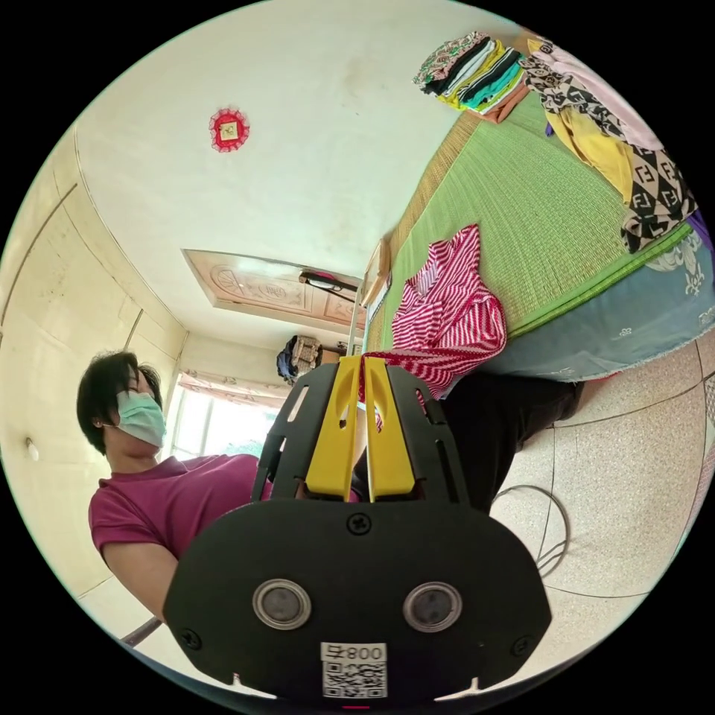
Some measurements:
Q1. Of the two, the point at (478, 214) and the point at (253, 293), which is closest to the camera?
A1. the point at (478, 214)

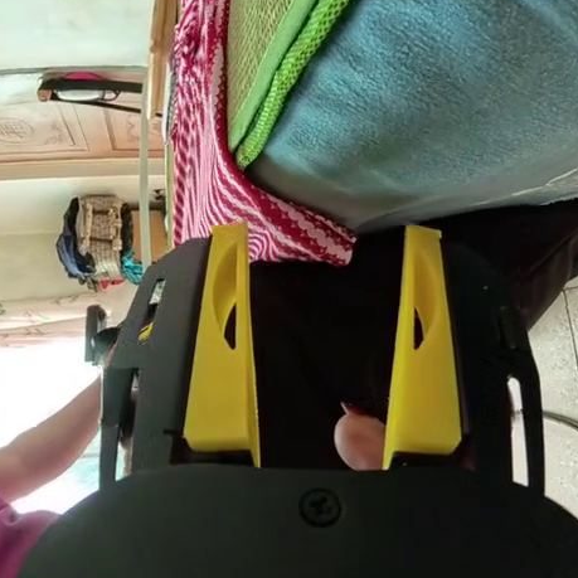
Q2. Of the two, the point at (68, 107) and the point at (121, 170), which is closest to the camera?
A2. the point at (68, 107)

